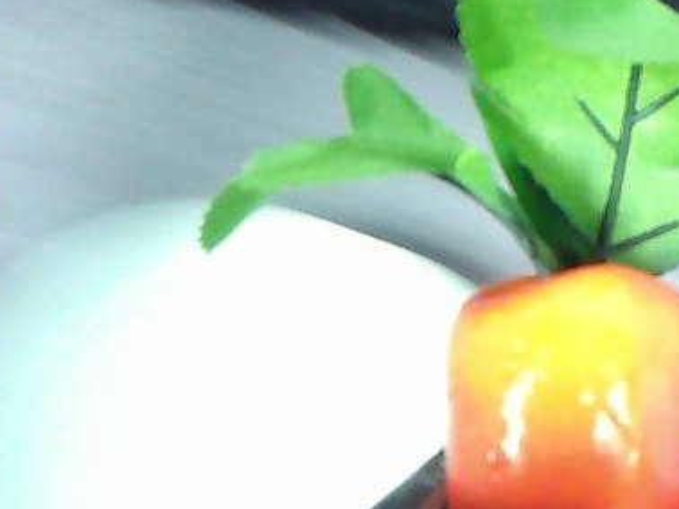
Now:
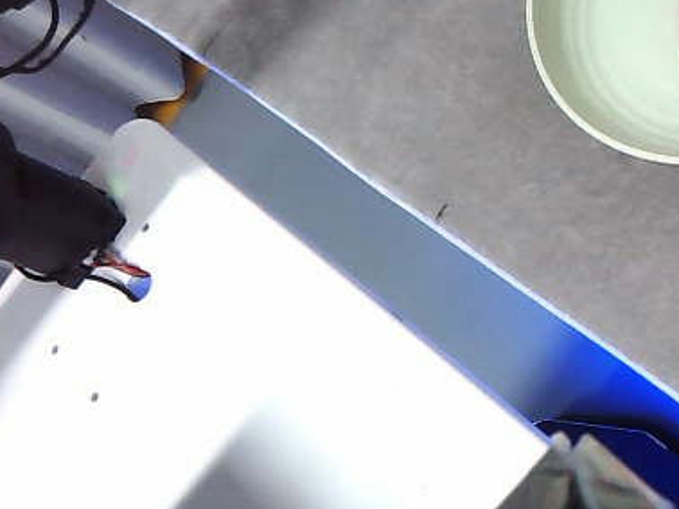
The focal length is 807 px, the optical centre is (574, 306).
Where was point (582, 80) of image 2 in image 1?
out of view
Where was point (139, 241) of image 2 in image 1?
out of view
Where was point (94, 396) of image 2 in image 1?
out of view
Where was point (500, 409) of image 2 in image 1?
out of view
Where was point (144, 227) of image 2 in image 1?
out of view
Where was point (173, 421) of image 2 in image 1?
out of view
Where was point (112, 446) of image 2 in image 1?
out of view
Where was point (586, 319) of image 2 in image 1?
out of view
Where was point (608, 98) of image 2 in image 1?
out of view
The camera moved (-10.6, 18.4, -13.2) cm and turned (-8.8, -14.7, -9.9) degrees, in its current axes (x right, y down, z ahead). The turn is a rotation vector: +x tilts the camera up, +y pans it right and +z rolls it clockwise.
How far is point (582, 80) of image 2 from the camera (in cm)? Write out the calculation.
Match in image 1: out of view, so can't triangulate
Depth ≈ 40.9 cm
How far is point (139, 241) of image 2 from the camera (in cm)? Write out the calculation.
Match in image 1: out of view, so can't triangulate
Depth ≈ 49.3 cm
